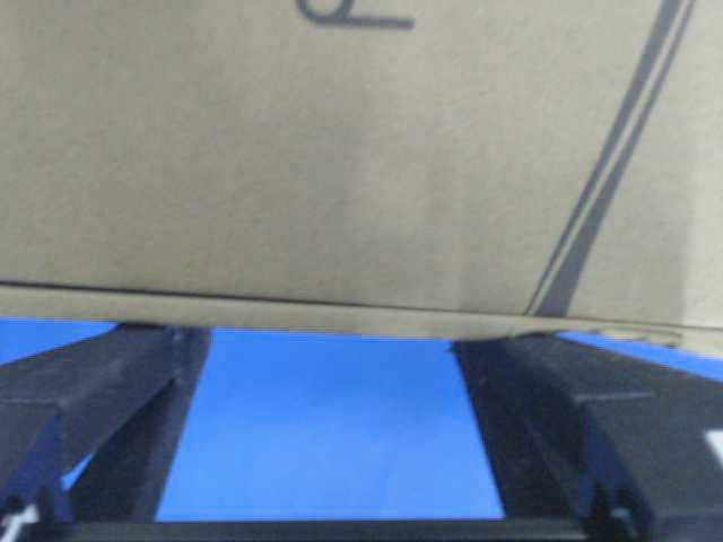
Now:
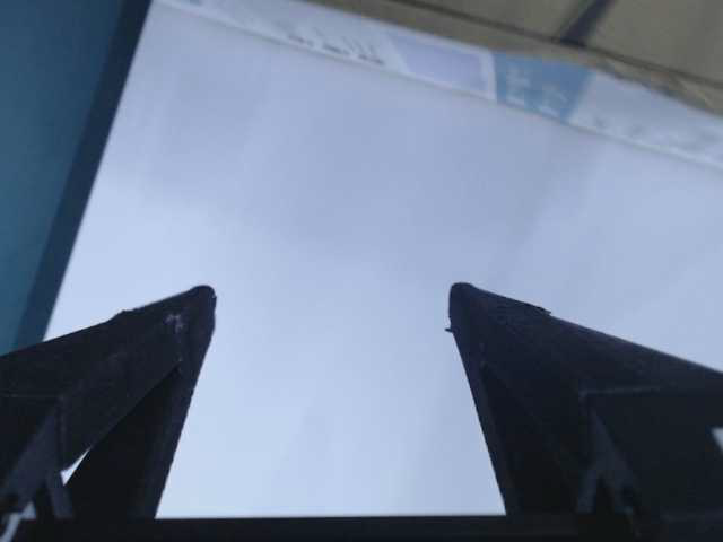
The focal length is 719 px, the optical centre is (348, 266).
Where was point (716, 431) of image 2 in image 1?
on the gripper
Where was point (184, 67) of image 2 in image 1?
out of view
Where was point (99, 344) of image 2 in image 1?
on the gripper
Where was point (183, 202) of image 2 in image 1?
out of view
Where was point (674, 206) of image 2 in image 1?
out of view
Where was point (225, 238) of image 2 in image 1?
out of view
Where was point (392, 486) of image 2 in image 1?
out of view
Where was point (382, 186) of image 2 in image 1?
out of view
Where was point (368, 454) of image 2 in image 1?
out of view
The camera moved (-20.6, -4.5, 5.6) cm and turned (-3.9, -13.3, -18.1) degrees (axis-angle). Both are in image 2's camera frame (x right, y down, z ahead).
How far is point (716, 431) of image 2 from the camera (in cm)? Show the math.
Same point in image 1: it moves with the camera, so can't triangulate
Depth ≈ 8.9 cm
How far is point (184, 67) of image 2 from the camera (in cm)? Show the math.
Same point in image 1: out of view, so can't triangulate
Depth ≈ 33.3 cm
